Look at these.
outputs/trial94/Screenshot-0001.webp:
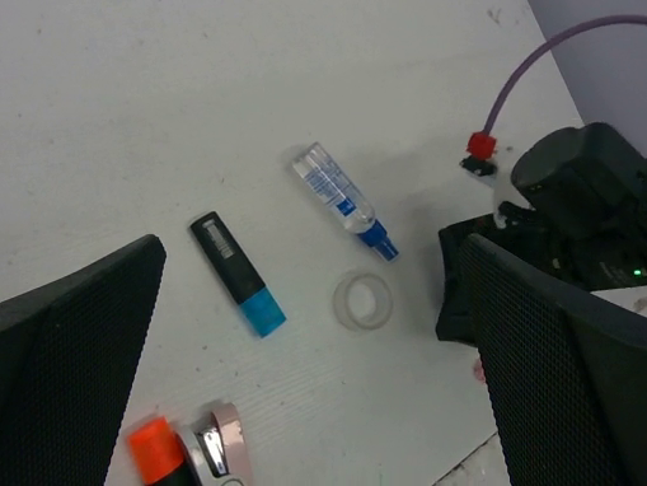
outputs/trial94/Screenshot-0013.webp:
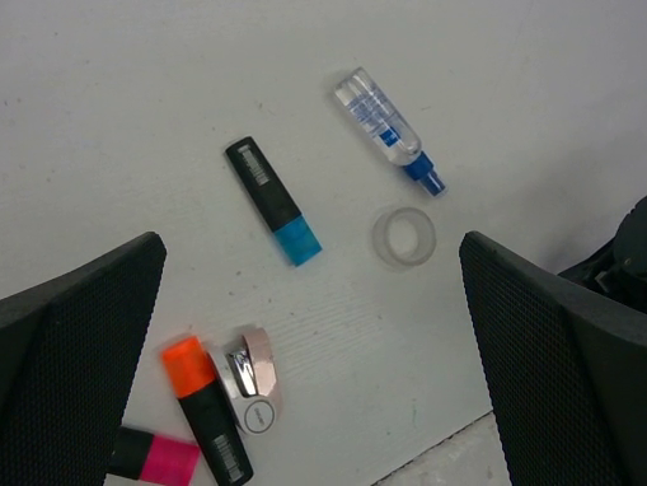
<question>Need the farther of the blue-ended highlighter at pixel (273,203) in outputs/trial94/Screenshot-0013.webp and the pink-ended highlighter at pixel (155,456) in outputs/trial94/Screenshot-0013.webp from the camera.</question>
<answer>Between the blue-ended highlighter at pixel (273,203) in outputs/trial94/Screenshot-0013.webp and the pink-ended highlighter at pixel (155,456) in outputs/trial94/Screenshot-0013.webp, the one lying at greater depth is the blue-ended highlighter.</answer>
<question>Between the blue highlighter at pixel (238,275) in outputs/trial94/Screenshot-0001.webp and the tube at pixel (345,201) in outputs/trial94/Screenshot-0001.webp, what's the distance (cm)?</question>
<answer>Taking depth into account, the blue highlighter at pixel (238,275) in outputs/trial94/Screenshot-0001.webp and the tube at pixel (345,201) in outputs/trial94/Screenshot-0001.webp are 11.4 cm apart.</answer>
